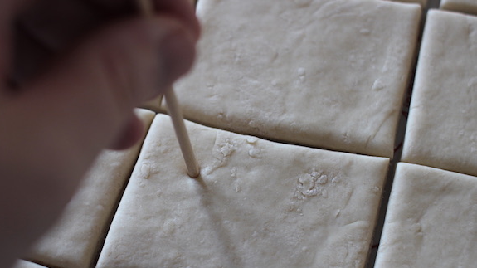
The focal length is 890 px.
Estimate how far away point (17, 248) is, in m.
0.158
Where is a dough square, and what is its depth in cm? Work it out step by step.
Pixel: (246, 224)
Edges: (114, 216), (371, 234)
Span in the image = sqrt((371 - 114)^2 + (234 - 216)^2) = 258 px
True span: about 6.4 cm
Distance = focal length * true span / span in the image = 890 * 6.4 / 258 = 22.1 cm
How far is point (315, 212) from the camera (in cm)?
22.1
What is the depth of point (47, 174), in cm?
15.6
